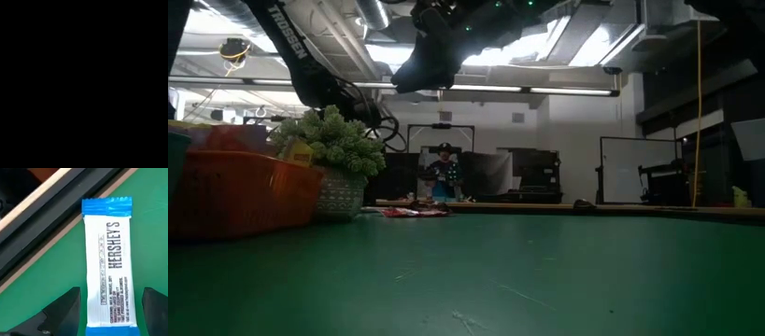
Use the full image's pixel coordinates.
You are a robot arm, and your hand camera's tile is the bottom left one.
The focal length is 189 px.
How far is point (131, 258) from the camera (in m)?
0.128
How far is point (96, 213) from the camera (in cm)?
12.4
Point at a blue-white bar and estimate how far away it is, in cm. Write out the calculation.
Position in the image: (110, 270)
Edges: (86, 272), (131, 271)
Apparent size = √((131 - 86)² + (272 - 271)²) = 45 px
Real size ≈ 2.8 cm
Distance = focal length × real size / apparent size = 189 × 2.8 / 45 = 11.8 cm
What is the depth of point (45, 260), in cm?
13.1
